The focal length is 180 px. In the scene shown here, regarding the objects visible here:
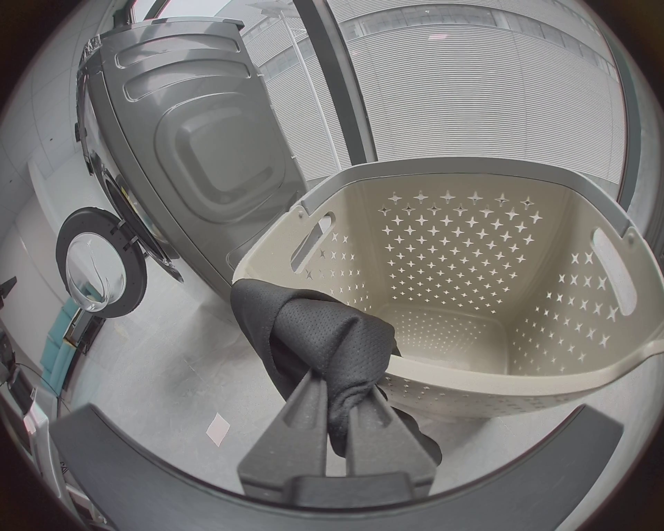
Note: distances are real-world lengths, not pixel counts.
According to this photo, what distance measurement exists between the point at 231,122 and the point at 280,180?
0.183 meters

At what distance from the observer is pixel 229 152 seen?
0.293 meters

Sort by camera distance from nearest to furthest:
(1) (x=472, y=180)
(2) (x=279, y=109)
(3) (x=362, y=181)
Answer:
(1) (x=472, y=180) < (3) (x=362, y=181) < (2) (x=279, y=109)

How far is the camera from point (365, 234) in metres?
0.316

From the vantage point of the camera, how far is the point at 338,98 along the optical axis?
19.16 inches

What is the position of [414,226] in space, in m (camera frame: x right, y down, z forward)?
(0.132, -0.061, 0.274)

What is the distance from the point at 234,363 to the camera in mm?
466

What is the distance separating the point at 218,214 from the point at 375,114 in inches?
28.01

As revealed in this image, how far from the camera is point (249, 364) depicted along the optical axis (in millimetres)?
452

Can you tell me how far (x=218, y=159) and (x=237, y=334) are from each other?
0.531 metres

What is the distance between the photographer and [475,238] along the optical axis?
0.235m

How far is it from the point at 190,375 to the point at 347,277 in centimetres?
65.9

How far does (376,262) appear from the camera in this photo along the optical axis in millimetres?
357

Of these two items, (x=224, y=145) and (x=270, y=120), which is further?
(x=270, y=120)

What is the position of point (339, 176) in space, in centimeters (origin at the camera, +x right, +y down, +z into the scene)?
(0.9, -13.1, 25.3)

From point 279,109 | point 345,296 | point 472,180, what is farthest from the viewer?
point 279,109

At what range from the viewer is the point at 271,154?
38.7cm

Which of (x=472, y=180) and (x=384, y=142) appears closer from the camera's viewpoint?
(x=472, y=180)

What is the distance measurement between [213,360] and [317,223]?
59.0 cm

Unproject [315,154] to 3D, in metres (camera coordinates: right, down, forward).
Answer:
(-0.086, -0.531, 0.789)

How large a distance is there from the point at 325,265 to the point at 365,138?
614 millimetres

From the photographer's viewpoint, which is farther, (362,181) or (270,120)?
(270,120)

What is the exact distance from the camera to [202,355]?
1.690ft
